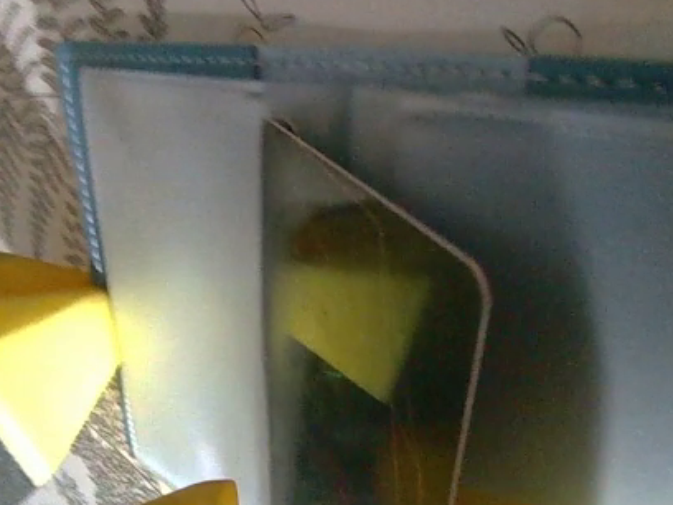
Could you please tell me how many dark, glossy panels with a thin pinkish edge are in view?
There is one dark, glossy panel with a thin pinkish edge.
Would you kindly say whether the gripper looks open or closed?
It looks open.
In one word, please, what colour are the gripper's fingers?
Yellow
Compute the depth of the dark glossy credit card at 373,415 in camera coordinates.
86 mm.
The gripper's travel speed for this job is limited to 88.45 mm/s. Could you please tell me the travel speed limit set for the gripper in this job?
The gripper's travel speed limit is 88.45 mm/s.
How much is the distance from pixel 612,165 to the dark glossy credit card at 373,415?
43 mm.
